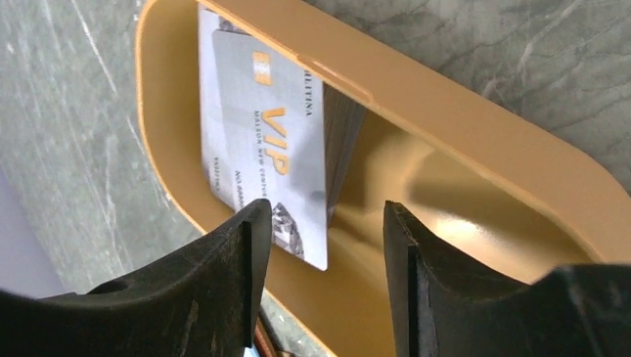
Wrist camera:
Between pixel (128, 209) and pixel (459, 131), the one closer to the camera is pixel (459, 131).
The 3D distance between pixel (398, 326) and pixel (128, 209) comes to 317 mm.
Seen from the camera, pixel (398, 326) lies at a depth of 112 mm.
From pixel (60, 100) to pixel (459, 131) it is 388 mm.
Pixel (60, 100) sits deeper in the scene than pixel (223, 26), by 233 mm.
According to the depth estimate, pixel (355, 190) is 173 mm from the camera.
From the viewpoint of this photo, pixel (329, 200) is 156 mm away.
